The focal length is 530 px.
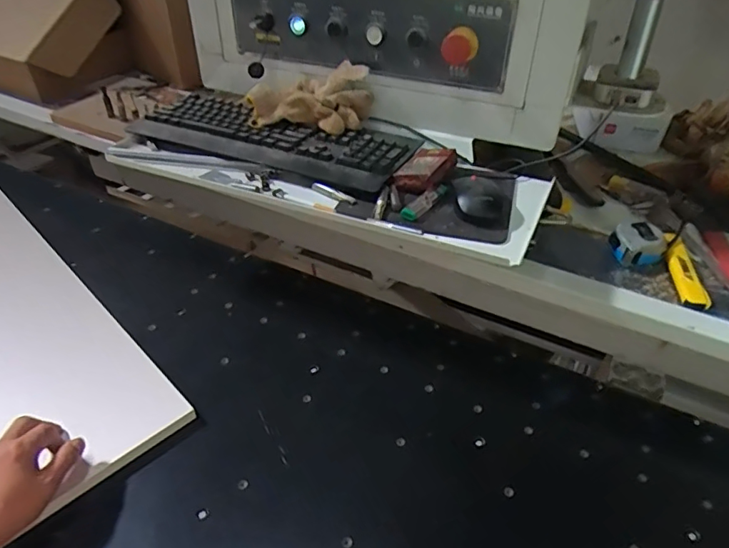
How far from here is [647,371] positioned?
1.074 meters

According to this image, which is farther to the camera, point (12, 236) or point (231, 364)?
point (12, 236)

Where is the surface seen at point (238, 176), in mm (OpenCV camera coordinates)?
(-183, -141, 763)

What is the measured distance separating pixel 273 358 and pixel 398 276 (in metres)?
0.538

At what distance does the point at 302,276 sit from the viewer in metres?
0.931

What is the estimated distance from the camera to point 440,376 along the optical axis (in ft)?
2.515

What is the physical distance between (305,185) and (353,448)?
0.368 m

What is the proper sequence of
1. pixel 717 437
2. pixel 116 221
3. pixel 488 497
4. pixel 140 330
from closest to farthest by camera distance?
1. pixel 488 497
2. pixel 717 437
3. pixel 140 330
4. pixel 116 221

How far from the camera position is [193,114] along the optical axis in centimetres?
90.1

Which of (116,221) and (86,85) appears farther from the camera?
(86,85)

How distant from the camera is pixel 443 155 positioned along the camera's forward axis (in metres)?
0.716

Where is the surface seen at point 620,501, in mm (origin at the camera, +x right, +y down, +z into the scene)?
(306, 271, 628)

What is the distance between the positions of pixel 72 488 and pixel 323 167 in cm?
50.1

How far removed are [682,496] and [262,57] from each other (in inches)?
33.77

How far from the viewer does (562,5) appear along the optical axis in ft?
2.083

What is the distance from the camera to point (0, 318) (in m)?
1.249

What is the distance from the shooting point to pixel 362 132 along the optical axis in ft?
2.591

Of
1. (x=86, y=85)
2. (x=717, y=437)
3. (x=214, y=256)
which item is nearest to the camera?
(x=717, y=437)

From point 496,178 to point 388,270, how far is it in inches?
22.20

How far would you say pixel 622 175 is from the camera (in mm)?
928

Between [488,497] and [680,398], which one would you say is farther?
[680,398]

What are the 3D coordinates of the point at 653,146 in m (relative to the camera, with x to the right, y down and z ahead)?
(0.535, -0.236, 0.971)

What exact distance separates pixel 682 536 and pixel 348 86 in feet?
2.390
